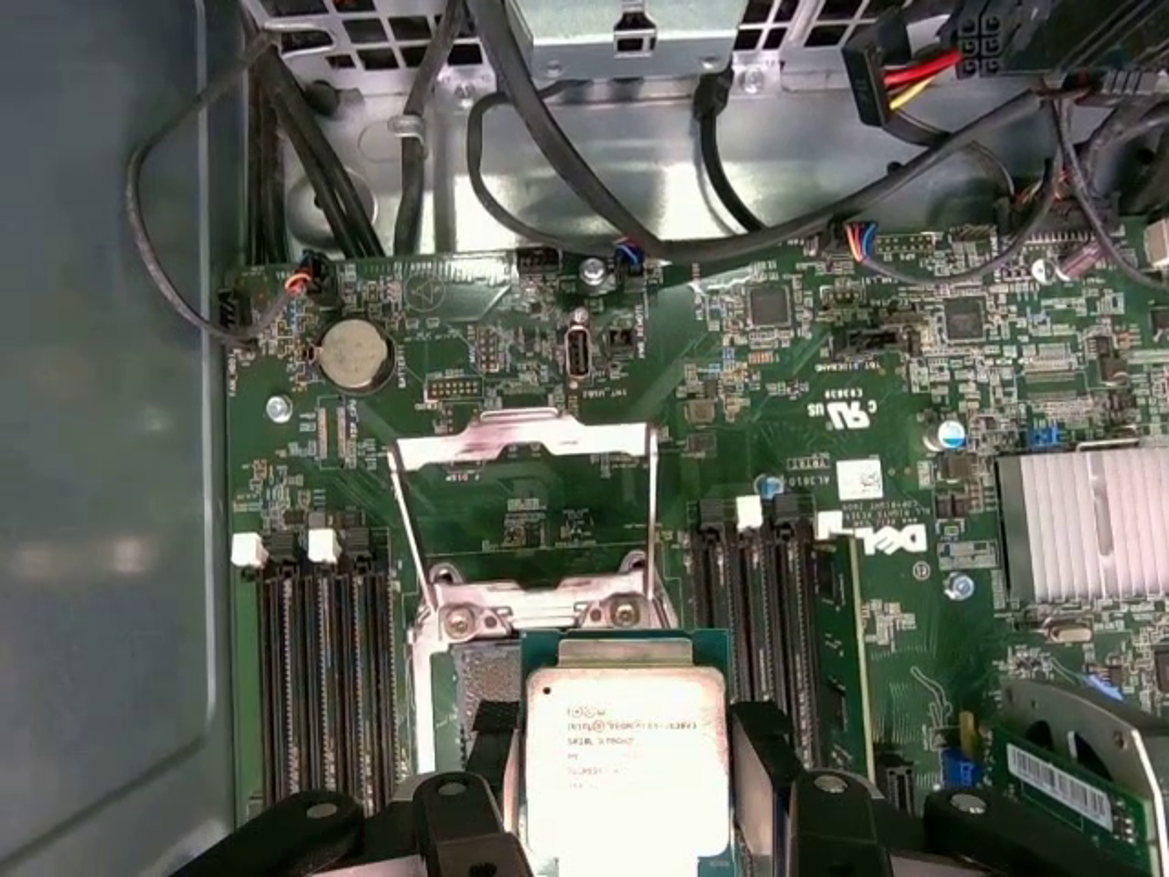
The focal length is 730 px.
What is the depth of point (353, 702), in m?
0.20
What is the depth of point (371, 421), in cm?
21.1
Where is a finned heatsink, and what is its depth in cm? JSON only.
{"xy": [1085, 521], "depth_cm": 19.7}
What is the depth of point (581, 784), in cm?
14.0
